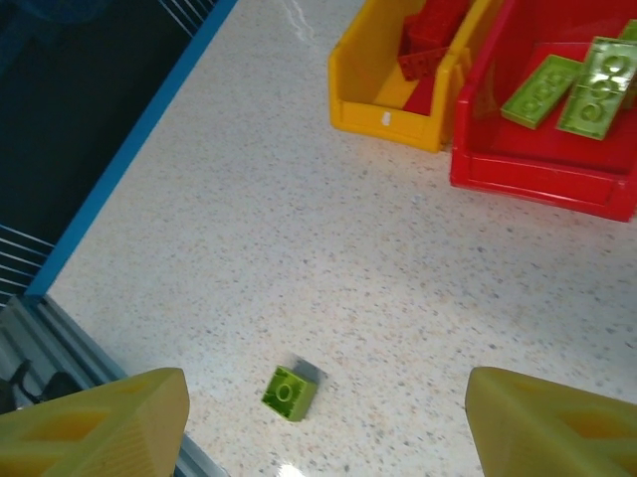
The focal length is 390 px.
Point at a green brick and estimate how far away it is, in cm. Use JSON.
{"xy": [528, 108], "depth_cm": 31.8}
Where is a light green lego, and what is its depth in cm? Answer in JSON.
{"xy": [609, 69], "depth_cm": 27.0}
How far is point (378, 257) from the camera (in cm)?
34.0
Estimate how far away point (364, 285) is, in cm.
33.5
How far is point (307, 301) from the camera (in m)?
0.354
